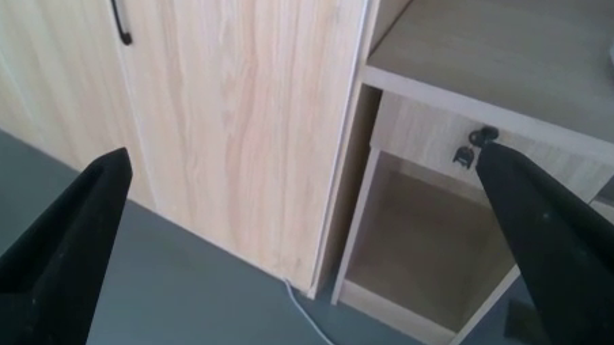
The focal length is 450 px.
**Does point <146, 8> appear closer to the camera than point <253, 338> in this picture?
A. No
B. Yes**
B

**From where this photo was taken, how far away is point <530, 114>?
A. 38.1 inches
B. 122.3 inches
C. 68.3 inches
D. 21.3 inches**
D

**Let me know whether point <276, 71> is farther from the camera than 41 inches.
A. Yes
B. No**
B

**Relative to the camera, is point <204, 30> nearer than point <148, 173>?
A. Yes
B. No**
A

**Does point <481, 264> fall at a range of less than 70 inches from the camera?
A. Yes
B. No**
A

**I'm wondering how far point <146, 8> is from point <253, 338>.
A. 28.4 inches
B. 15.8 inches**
A

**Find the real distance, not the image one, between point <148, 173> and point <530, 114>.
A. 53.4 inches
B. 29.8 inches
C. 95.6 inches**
B

